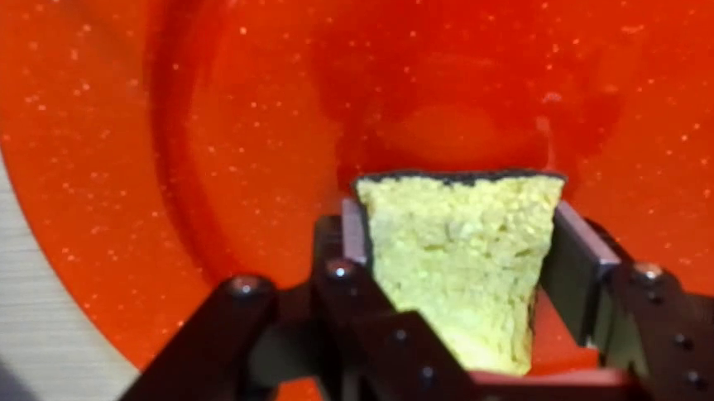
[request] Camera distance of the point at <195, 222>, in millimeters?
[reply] That's 176 mm.
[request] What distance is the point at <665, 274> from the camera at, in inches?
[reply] That's 5.1 in.
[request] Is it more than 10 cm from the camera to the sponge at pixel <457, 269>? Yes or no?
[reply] Yes.
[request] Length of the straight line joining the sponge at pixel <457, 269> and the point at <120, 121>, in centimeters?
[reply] They're about 9.3 cm apart.
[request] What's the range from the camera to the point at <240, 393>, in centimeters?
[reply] That's 11.2 cm.
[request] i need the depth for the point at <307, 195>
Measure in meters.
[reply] Approximately 0.172 m.
